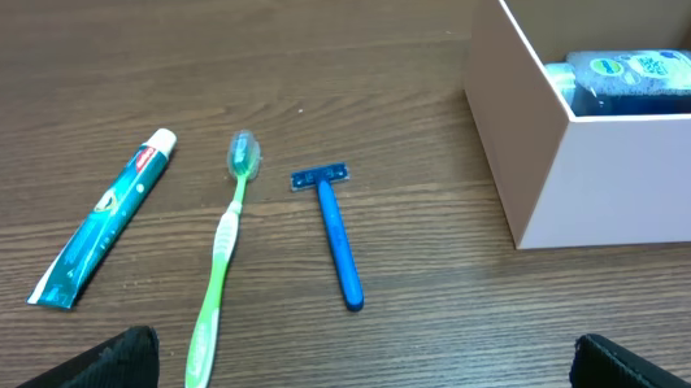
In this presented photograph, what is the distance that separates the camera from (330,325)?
23.5cm

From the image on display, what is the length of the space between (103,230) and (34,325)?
0.064 m

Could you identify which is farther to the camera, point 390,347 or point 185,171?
point 185,171

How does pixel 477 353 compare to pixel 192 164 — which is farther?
pixel 192 164

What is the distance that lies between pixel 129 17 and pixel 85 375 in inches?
22.39

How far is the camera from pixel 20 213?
1.027 ft

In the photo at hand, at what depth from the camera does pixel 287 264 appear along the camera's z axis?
0.266 meters

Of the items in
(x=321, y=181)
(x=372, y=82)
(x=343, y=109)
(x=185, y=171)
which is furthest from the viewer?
(x=372, y=82)

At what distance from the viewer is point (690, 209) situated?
22.2 centimetres

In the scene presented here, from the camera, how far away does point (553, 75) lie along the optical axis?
317 millimetres

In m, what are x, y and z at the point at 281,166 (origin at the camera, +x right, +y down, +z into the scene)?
(-0.049, -0.021, 0.327)

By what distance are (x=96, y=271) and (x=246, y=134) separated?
5.27 inches

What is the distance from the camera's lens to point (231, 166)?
31.1 centimetres

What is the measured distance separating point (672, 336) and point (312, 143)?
0.268 meters

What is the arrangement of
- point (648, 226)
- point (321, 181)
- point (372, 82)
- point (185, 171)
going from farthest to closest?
point (372, 82) > point (185, 171) > point (321, 181) > point (648, 226)

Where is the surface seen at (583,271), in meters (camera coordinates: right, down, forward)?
(0.144, 0.047, 0.244)

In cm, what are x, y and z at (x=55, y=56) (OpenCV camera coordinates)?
(-31.5, -14.9, 47.7)

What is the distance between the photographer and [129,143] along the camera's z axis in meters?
0.361

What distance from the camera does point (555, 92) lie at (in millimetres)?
198

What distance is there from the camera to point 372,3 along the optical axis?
520 mm

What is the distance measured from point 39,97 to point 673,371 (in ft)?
1.771

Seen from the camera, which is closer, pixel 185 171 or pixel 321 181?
pixel 321 181

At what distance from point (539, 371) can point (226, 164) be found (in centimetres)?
25.6
